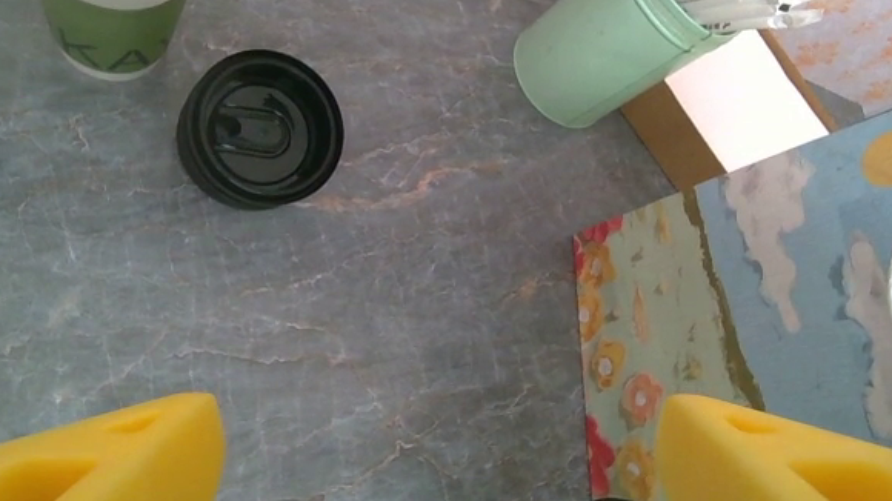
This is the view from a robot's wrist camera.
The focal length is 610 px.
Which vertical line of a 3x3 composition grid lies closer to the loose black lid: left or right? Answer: left
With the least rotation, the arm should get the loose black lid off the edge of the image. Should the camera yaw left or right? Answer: right
